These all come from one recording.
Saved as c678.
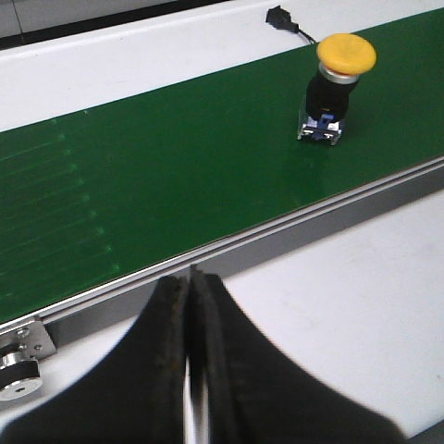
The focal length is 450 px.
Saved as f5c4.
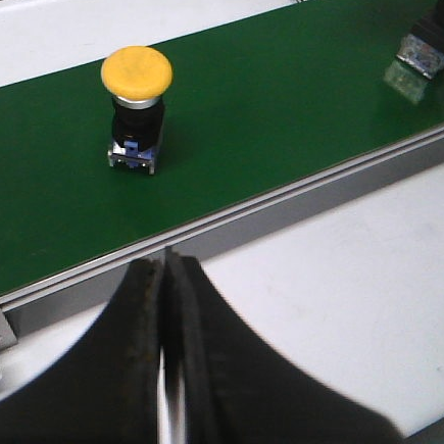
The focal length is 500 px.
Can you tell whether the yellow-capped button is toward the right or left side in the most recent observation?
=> left
